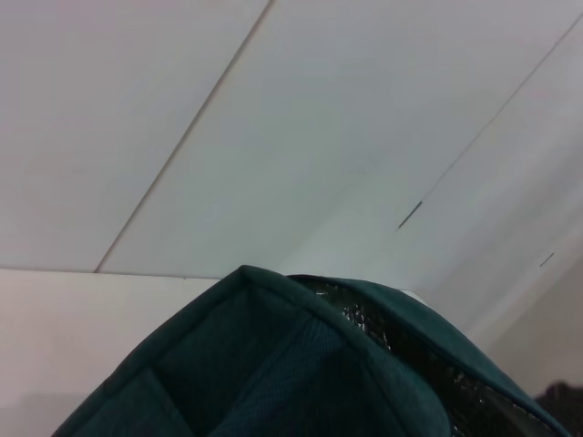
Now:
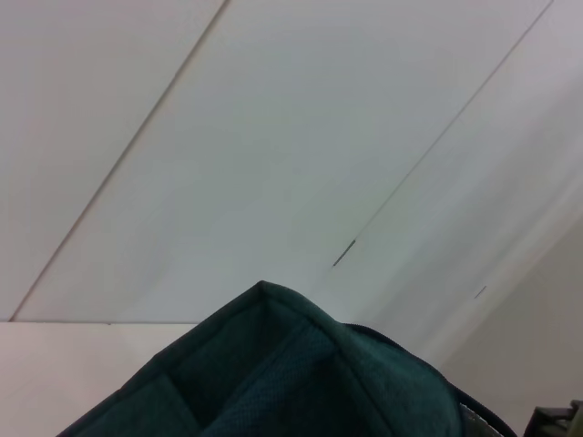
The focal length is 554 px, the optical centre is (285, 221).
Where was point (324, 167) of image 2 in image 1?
[394, 124]
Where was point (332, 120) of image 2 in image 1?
[405, 74]
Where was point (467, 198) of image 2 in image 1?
[540, 159]
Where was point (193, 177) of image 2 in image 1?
[265, 133]
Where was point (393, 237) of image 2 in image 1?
[461, 199]
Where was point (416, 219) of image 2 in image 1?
[485, 181]
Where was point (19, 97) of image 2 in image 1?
[104, 51]
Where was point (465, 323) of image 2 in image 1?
[529, 291]
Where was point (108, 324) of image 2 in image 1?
[182, 279]
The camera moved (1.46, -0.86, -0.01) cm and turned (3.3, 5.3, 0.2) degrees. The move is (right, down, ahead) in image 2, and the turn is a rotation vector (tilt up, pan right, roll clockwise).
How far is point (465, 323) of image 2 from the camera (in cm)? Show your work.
In image 1: (529, 291)
Lens distortion: small
Corrected for the turn = (529, 291) rotated by (-3.3, -5.3, -0.2) degrees = (472, 320)
Shift in x = 472 - 465 = 7 px, too small to triangulate
Estimated depth: about 145.4 cm
